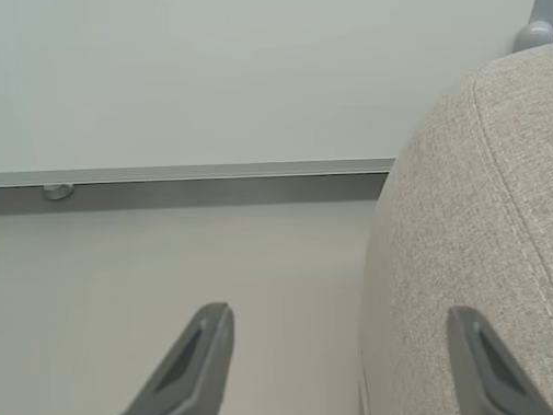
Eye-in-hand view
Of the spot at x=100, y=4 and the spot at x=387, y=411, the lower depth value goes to the spot at x=387, y=411.
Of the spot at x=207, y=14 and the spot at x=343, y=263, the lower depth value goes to the spot at x=207, y=14.
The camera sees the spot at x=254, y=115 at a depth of 605 mm.
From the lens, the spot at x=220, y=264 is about 631 mm away.
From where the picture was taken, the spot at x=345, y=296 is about 583 mm away.
